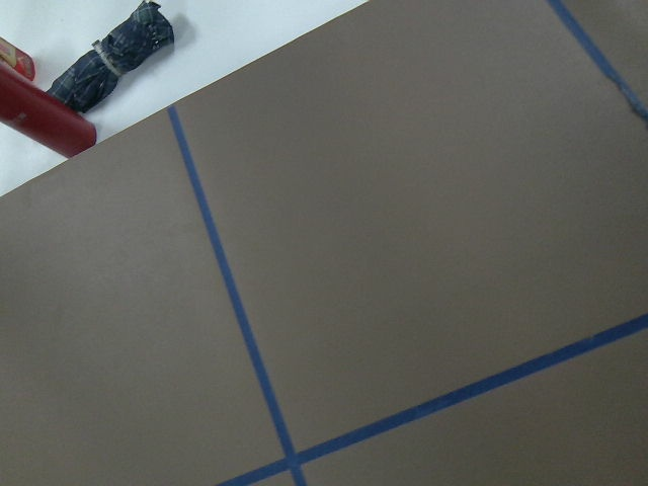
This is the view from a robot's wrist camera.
Pixel (227, 35) nearer to the lens than pixel (439, 471)? no
Measure pixel (610, 241) to pixel (439, 471), straight line. Answer in cm. Digits only. 23.1
What distance is pixel (628, 42) from the camera at? Answer in cm. Digits only. 41.9
How far into the scene is pixel (84, 141), counting from the camera? Answer in cm. Digits only. 65.6
What is the depth value of pixel (208, 379)? Answer in cm. Digits only. 44.1
How far does pixel (610, 241) lie from the point of view of this shot? Answer in cm. Digits only. 38.3
Give the depth of pixel (293, 83) relative to the camera. Answer in cm. Digits only. 49.7
